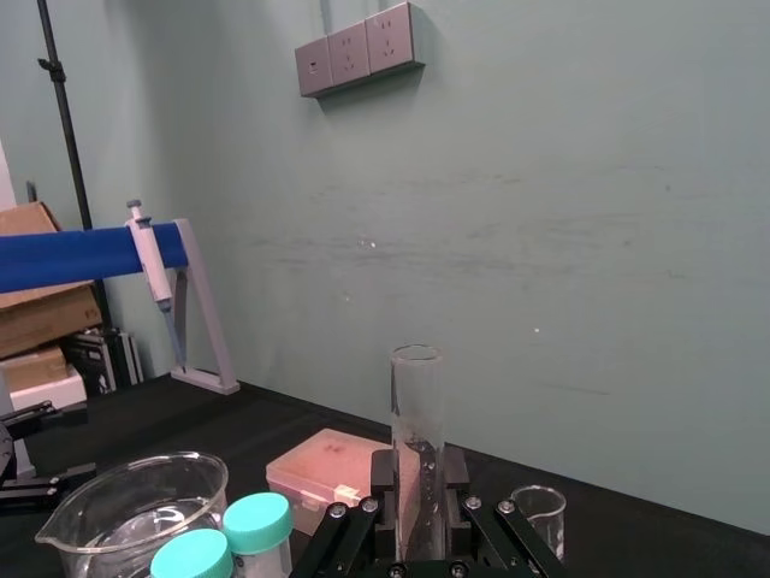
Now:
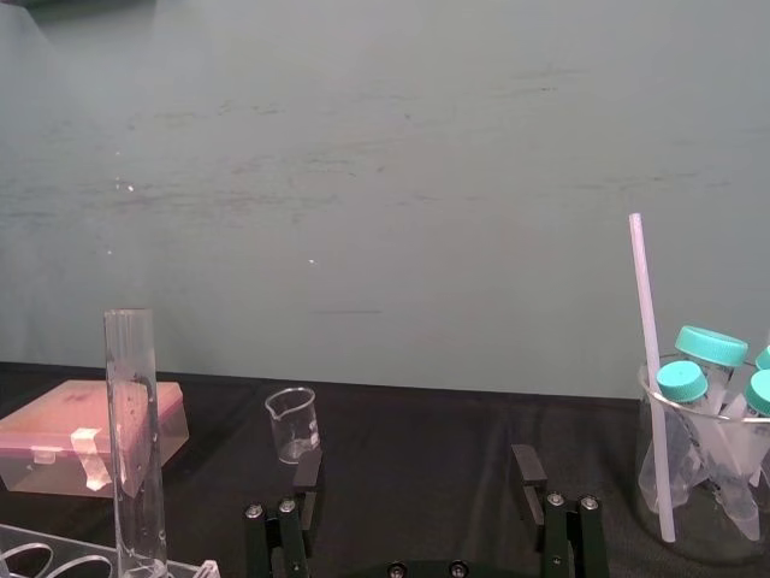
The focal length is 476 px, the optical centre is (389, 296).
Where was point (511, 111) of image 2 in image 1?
out of view
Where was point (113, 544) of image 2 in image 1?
out of view
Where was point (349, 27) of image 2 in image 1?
[608, 97]
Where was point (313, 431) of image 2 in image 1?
[560, 541]
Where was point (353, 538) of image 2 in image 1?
out of view
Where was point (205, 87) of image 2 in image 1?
[451, 158]
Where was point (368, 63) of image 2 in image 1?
[626, 132]
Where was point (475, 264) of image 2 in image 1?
[742, 358]
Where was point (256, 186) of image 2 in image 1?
[489, 251]
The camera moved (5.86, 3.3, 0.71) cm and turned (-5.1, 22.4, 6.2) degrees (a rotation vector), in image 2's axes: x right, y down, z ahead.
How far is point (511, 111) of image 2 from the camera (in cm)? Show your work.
Same point in image 1: out of view, so can't triangulate
Depth ≈ 62.8 cm
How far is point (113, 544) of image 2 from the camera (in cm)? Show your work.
Same point in image 1: out of view, so can't triangulate
Depth ≈ 31.2 cm
